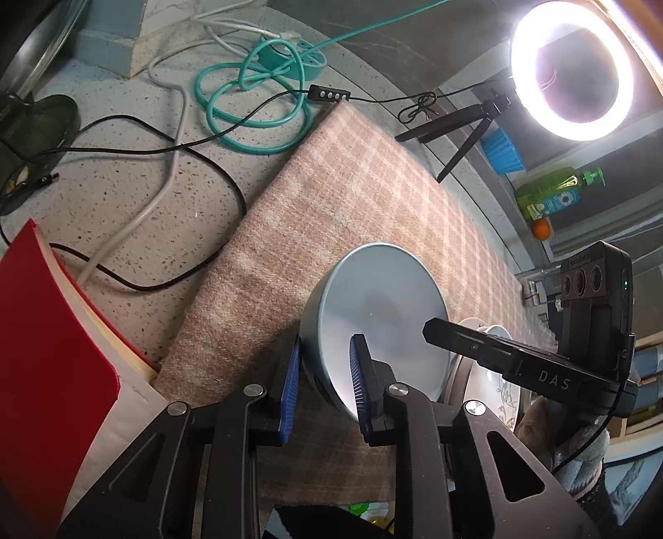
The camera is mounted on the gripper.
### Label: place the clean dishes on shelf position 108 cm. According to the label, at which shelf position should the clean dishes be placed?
The clean dishes should be placed at shelf position 108 cm.

### the depth at the pale blue bowl @ (385,315)?
174 mm

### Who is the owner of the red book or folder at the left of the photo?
The photo does not show who owns the red item.

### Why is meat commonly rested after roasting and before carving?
Resting allows the meat to retain more of its juices when it is carved.

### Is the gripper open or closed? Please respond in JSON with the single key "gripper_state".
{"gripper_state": "open"}

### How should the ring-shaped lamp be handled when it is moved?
Hold its stand, not the light.

